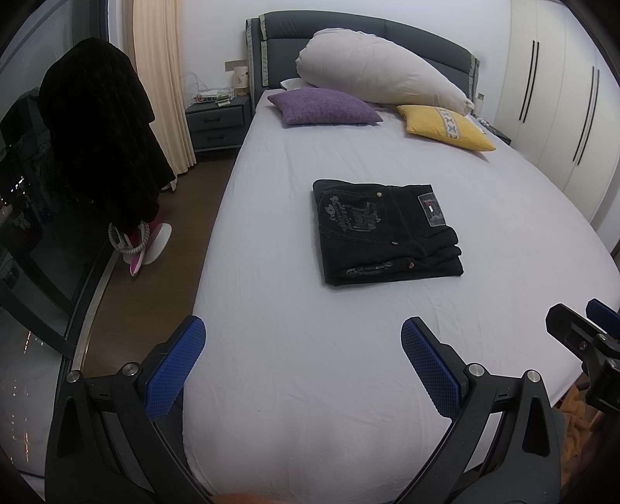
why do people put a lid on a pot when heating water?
It traps heat and steam so the water boils faster.
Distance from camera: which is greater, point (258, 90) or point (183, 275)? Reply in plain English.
Point (258, 90) is the farther one.
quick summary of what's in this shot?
A bedroom with a big bed in white bedding, a folded dark garment lying on it, pillows near the headboard, a nightstand to the left and white wardrobes to the right.
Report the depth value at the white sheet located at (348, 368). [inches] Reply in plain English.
Approximately 9.8in.
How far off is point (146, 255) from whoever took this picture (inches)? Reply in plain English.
It's about 46.2in away.
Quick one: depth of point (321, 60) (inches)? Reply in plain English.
Depth: 38.6in.
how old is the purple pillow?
can't tell from a photo
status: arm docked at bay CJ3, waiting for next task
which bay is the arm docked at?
It's docked at bay CJ3.
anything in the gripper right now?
No, the jaws are open and there's nothing between them but a view of the bed.
